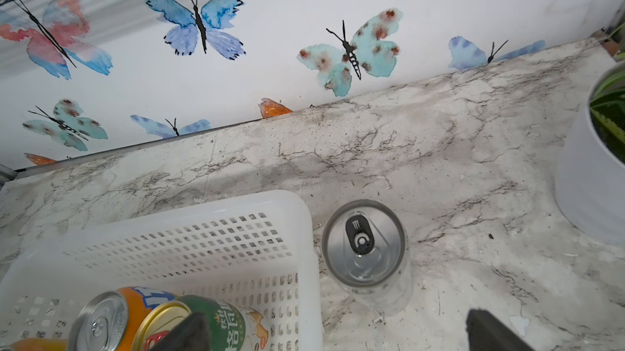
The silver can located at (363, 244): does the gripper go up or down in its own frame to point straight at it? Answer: Down
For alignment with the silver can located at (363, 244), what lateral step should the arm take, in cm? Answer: Right 1.9 cm
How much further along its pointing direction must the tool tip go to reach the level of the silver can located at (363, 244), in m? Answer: 0.072 m
